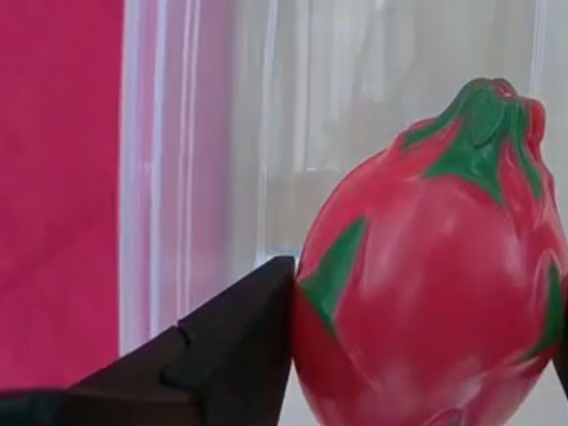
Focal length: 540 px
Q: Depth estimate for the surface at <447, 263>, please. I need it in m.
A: Approximately 0.076 m.
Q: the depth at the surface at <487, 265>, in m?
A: It's about 0.075 m away.
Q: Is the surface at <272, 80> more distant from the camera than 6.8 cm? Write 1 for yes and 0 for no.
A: 1
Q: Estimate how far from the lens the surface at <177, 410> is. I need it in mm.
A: The depth is 58 mm.
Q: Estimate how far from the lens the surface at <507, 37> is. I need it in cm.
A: It's about 15.3 cm away.
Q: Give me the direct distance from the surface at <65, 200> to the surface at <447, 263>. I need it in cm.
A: They're about 13.5 cm apart.
